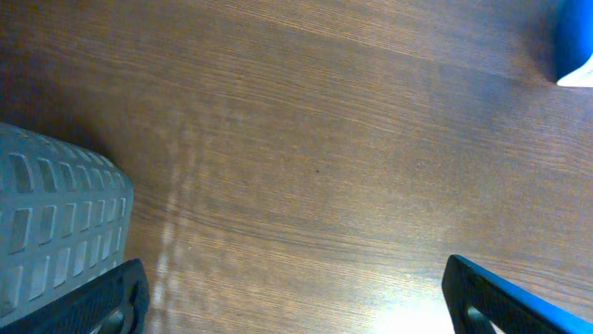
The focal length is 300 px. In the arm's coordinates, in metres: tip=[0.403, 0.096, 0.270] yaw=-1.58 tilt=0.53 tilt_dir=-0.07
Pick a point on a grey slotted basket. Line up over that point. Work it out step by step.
Grey slotted basket: pixel (67, 193)
Going straight down, the gripper lands at: (288, 211)
Offset right in the picture ≈ -0.169 m
Offset up in the picture ≈ 0.021 m
Picture right, in the arm's axes = (cos(yaw), sin(yaw)) = (cos(-1.58), sin(-1.58)) = (-0.009, -1.000)
Picture up, in the arm's axes = (-sin(yaw), cos(yaw)) = (1.000, -0.009)
Move = offset right * picture right + offset up * picture up = -0.169 * (-0.009, -1.000) + 0.021 * (1.000, -0.009) = (0.023, 0.169) m
New position = tip + move = (0.403, 0.096) + (0.023, 0.169) = (0.426, 0.265) m
Length of the move = sqrt(0.023^2 + 0.169^2) = 0.171 m
Lined up to begin with (within 0.02 m)? 0.171 >= 0.02, so no
